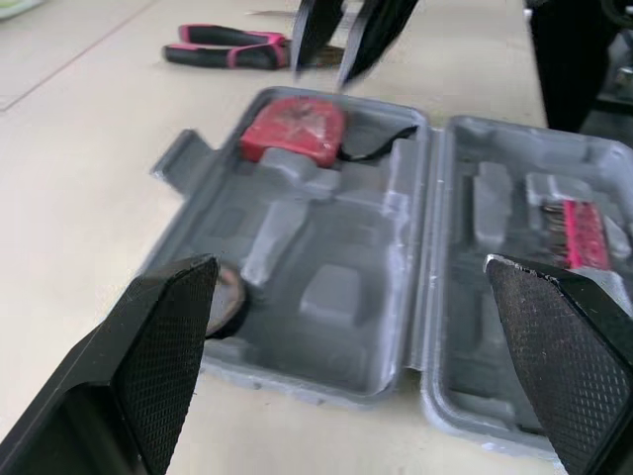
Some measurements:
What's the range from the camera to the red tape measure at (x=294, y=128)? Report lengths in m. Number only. 0.244
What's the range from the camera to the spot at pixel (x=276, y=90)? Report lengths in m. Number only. 0.273
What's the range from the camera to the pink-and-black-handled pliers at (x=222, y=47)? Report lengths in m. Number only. 0.345
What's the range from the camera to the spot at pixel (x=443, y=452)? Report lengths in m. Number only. 0.143
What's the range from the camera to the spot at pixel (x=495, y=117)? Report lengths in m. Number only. 0.287
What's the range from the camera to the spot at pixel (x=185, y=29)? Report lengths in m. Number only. 0.347
